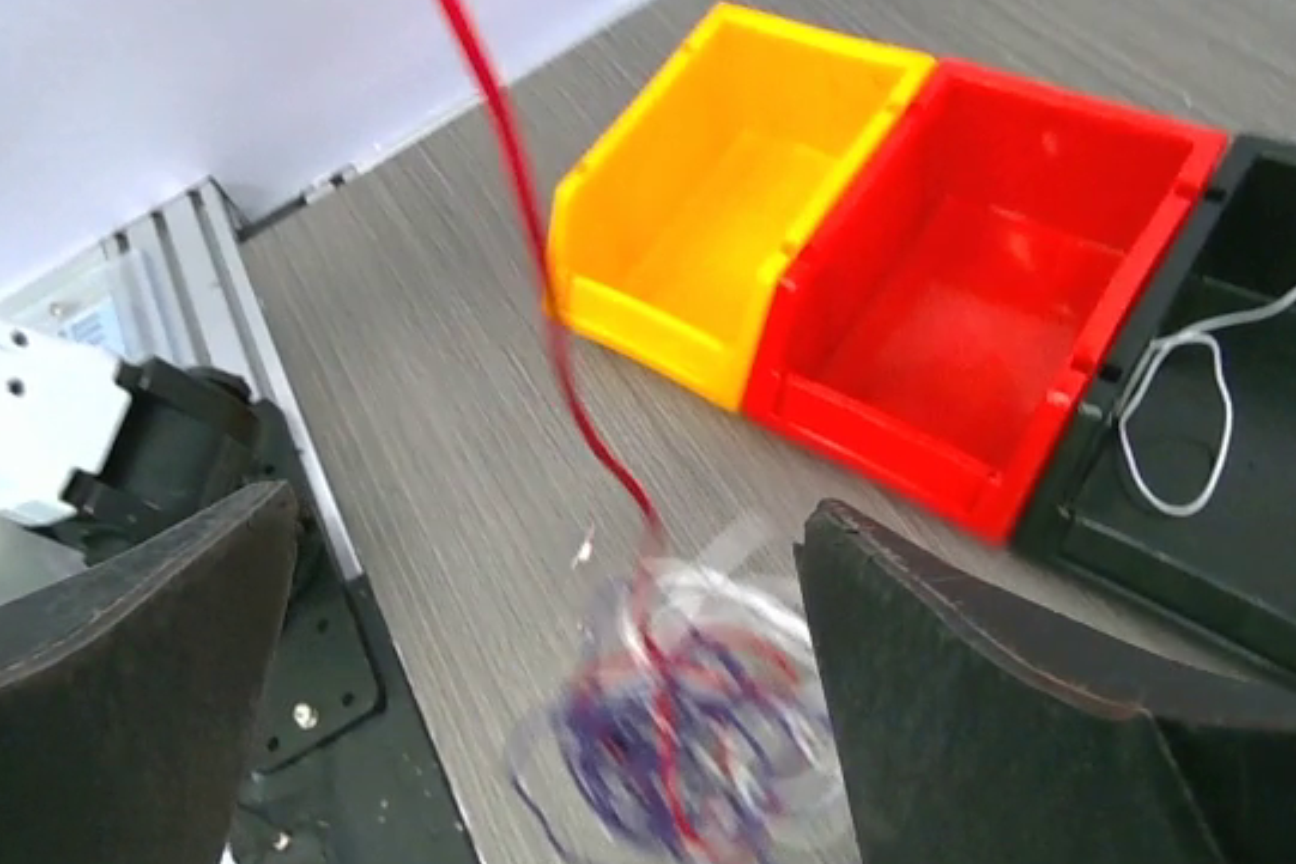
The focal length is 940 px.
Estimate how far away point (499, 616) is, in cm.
43.2
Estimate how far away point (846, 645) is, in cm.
12.6
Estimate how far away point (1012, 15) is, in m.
0.52
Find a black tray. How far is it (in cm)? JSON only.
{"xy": [1244, 233], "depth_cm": 37.8}
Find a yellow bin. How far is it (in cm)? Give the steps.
Location: (681, 221)
Opposite edges: (616, 351), (803, 25)
Size in the image = √((803 - 616)² + (351 - 25)²) = 376 px
Real size ≈ 18.4 cm
Distance = focal length × real size / size in the image = 940 × 18.4 / 376 = 46.0 cm
